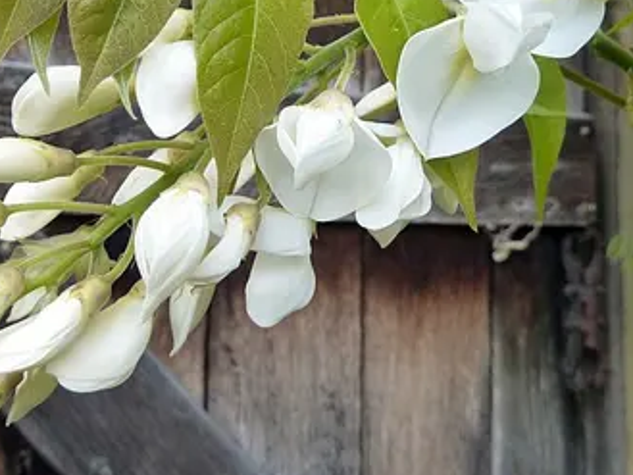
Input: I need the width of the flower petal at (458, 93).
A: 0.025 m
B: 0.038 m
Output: A
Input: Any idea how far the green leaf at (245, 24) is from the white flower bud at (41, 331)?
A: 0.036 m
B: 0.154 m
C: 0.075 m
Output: C
